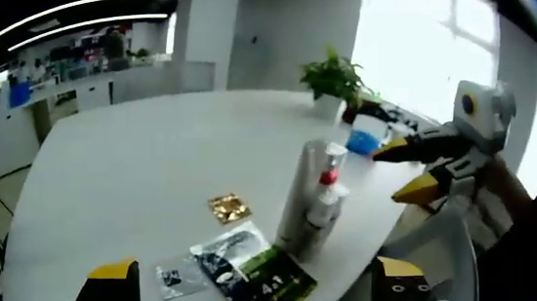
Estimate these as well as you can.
Input: Am I right that the gold foil square at (227, 207) is wider than 0.1 m?
Output: No.
Input: Tell me the distance from the camera to the gold foil square at (227, 207).
Output: 0.377 m.
